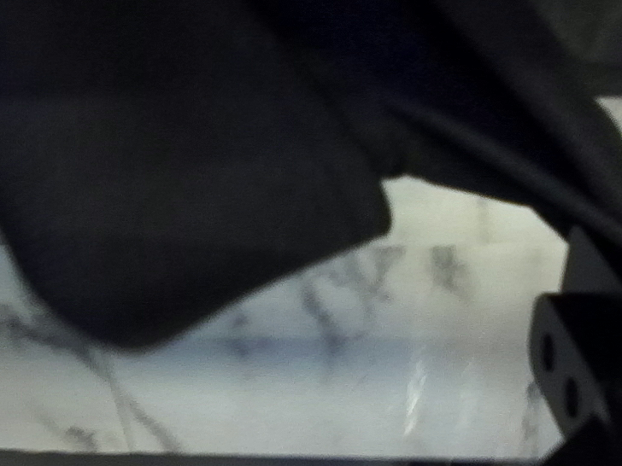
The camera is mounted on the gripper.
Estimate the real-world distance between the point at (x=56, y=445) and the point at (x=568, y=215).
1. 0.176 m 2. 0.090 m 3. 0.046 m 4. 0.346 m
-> 4
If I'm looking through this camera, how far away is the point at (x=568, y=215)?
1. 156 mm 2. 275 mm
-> 1
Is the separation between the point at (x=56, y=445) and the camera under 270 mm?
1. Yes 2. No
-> 2
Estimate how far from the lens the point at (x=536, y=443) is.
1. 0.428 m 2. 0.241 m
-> 1
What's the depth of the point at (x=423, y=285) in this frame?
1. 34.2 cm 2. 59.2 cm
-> 1
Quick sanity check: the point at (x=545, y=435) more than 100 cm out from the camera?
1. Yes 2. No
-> 2
